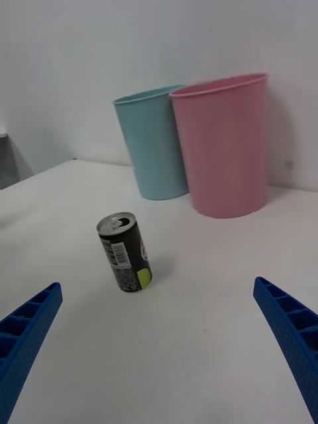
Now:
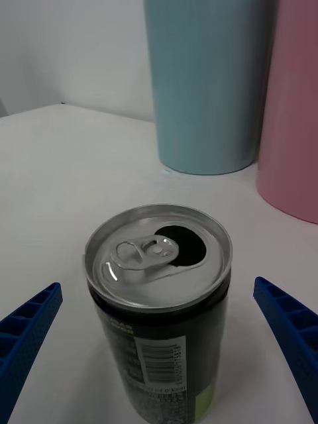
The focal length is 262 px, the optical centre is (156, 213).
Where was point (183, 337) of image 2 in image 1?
[122, 242]
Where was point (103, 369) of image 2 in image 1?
[109, 282]
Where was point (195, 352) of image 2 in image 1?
[128, 249]
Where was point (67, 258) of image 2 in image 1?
[90, 248]
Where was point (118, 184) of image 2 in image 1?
[114, 210]
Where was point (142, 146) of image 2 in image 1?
[129, 185]
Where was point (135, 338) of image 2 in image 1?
[111, 244]
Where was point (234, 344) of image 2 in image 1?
[161, 267]
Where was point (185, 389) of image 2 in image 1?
[130, 266]
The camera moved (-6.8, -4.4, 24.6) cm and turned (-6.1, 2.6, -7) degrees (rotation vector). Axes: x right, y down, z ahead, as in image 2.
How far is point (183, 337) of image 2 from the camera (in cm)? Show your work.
In image 1: (122, 242)
Lens distortion: small
Corrected for the turn = (122, 242) rotated by (6.1, -2.6, 7) degrees = (108, 209)
Shift in y = 209 - 337 = -128 px
Pixels from centre = 209 - 213 = -4 px
Depth = (focal length * move down - pixels from centre * move ahead) / shift = (262 * (-4.4) - (-4) * 24.6) / (-128) = (-1152.8 - (-98.4)) / (-128) = -1054.4 / (-128) = 8.2 cm
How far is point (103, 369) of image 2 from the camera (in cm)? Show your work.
In image 1: (109, 282)
Lens distortion: small
Corrected for the turn = (109, 282) rotated by (6.1, -2.6, 7) degrees = (91, 247)
Shift in y = 247 - 369 = -122 px
Pixels from centre = 247 - 213 = 34 px
Depth = (focal length * move down - pixels from centre * move ahead) / shift = (262 * (-4.4) - 34 * 24.6) / (-122) = (-1152.8 - 836.4) / (-122) = -1989.2 / (-122) = 16.3 cm
